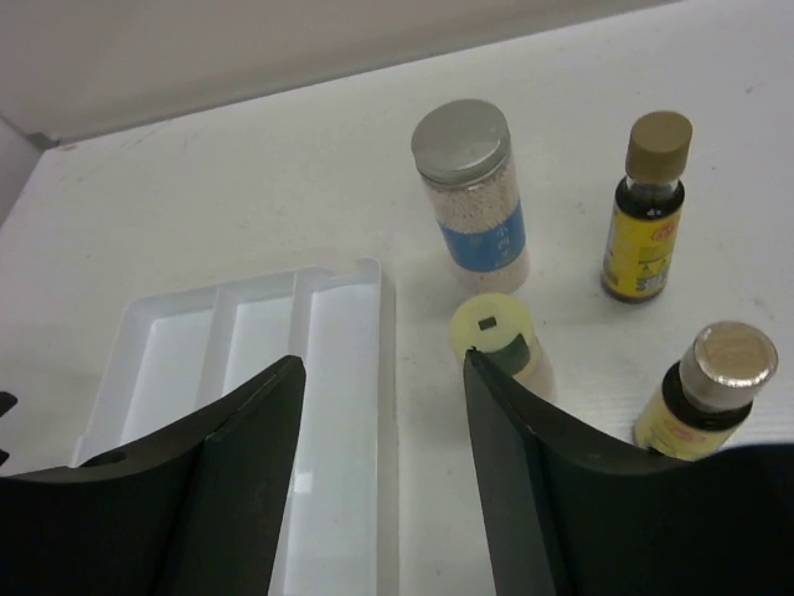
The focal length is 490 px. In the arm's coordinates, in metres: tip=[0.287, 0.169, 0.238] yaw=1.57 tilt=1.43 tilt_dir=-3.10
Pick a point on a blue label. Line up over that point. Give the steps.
Blue label: pixel (485, 245)
Where the gripper would land: (497, 491)
Gap right in the picture ≈ 0.021 m, ignoring height (the point only appears left of the landing spot because of the viewpoint)
Gap up in the picture ≈ 0.144 m
Picture right, in the arm's axes = (cos(yaw), sin(yaw)) = (cos(1.57), sin(1.57)) = (0.001, 1.000)
Picture up, in the arm's axes = (-sin(yaw), cos(yaw)) = (-1.000, 0.001)
Move = gap right · picture right + gap up · picture up = 0.021 · (0.001, 1.000) + 0.144 · (-1.000, 0.001) = (-0.144, 0.021) m
Goal = tip + move = (0.287, 0.169) + (-0.144, 0.021) = (0.143, 0.190) m
Length of the move = √((-0.144)² + 0.021²) = 0.146 m
Lined up before moving (within 0.02 m)? 0.146 ≥ 0.02, so no
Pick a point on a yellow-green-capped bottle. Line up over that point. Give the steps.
Yellow-green-capped bottle: pixel (496, 333)
Where the gripper would land: (497, 491)
Gap right in the picture ≈ 0.024 m
Gap up in the picture ≈ 0.062 m
Picture right, in the arm's axes = (cos(yaw), sin(yaw)) = (cos(1.57), sin(1.57)) = (0.001, 1.000)
Picture up, in the arm's axes = (-sin(yaw), cos(yaw)) = (-1.000, 0.001)
Move = gap right · picture right + gap up · picture up = 0.024 · (0.001, 1.000) + 0.062 · (-1.000, 0.001) = (-0.062, 0.024) m
Goal = tip + move = (0.287, 0.169) + (-0.062, 0.024) = (0.225, 0.193) m
Length of the move = √((-0.062)² + 0.024²) = 0.066 m
Lined up before moving (within 0.02 m)? 0.066 ≥ 0.02, so no
